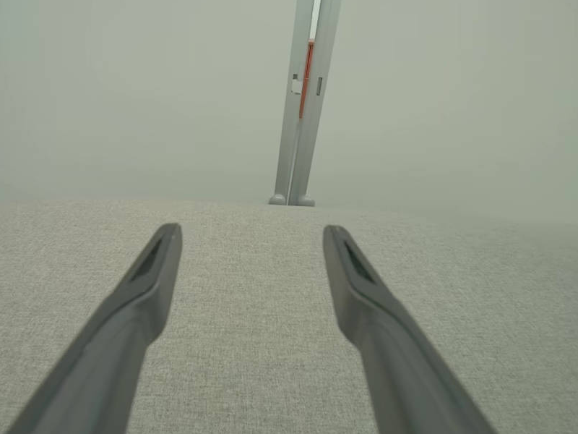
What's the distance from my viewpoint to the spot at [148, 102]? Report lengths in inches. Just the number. 26.5
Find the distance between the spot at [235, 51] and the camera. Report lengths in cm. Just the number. 66.3
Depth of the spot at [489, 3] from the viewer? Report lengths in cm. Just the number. 70.3
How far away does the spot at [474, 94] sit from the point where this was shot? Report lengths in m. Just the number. 0.785
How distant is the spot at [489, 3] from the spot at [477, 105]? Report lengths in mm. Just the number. 193
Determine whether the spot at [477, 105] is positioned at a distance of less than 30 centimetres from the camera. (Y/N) N
